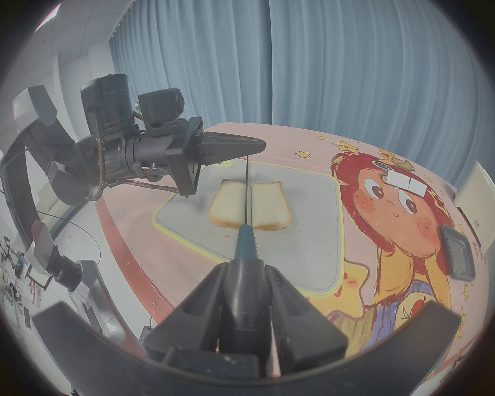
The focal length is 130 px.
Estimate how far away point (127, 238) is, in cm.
15.5
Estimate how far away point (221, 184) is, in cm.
20.3
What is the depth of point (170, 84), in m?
1.086
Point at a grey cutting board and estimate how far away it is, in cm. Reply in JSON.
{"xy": [306, 250], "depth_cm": 13.0}
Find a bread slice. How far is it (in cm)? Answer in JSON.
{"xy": [269, 202], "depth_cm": 17.1}
